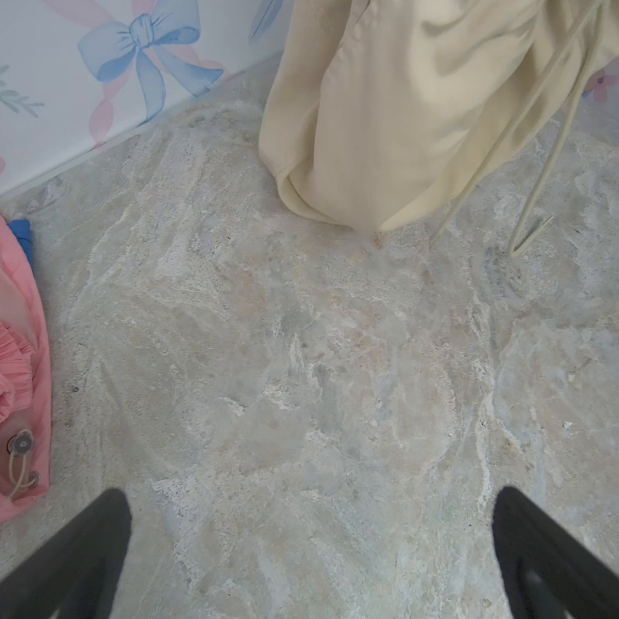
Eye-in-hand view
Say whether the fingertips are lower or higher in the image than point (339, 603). The fingertips are higher in the image.
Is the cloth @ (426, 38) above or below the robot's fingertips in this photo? The cloth @ (426, 38) appears above the robot's fingertips in the photo.
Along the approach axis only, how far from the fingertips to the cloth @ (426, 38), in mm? Still 190 mm.
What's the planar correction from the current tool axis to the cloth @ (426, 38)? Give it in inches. It's 2.7 in right and 4.4 in up in the gripper's frame.
